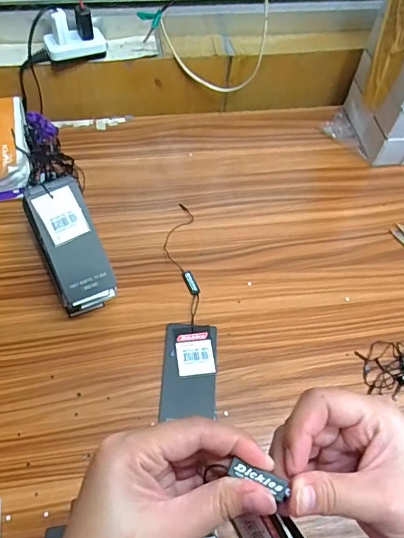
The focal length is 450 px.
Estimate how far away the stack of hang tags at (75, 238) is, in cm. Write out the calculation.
Opposite edges: (45, 183), (95, 308)
Actual size ≈ 13.2 cm
Size in pixels = √((95 − 45)² + (308 − 183)²) = 135 px
Depth = focal length × actual size / size in pixels = 450 × 13.2 / 135 = 44.0 cm
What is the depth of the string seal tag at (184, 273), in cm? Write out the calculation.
Opposite edges: (181, 203), (192, 326)
Actual size ≈ 13.4 cm
Size in pixels = √((192 − 181)² + (326 − 203)²) = 123 px
Depth = focal length × actual size / size in pixels = 450 × 13.4 / 123 = 49.0 cm
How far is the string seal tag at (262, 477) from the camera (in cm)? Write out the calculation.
Opposite edges: (229, 465), (290, 495)
Actual size ≈ 3.1 cm
Size in pixels = √((290 − 229)² + (495 − 465)²) = 68 px
Depth = focal length × actual size / size in pixels = 450 × 3.1 / 68 = 20.5 cm
